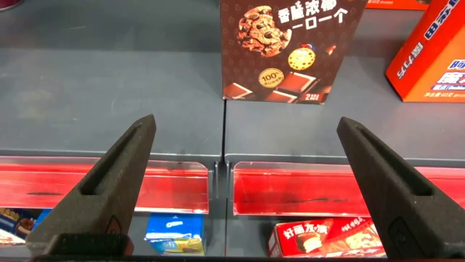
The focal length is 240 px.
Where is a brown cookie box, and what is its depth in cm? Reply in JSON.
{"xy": [286, 47], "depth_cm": 17.6}
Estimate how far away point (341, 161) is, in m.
0.184
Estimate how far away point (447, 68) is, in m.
0.194
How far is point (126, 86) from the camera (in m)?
0.229
